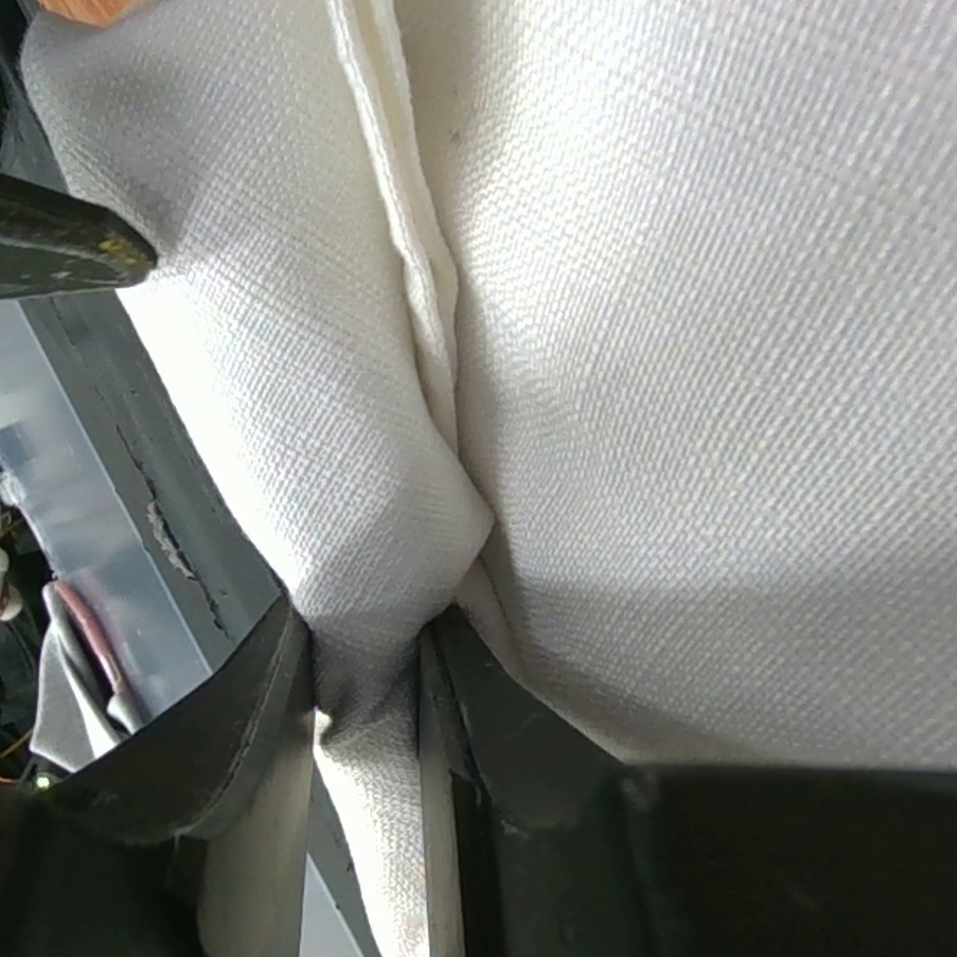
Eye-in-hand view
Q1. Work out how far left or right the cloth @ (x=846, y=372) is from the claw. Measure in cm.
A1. Just about 3.9 centimeters to the right.

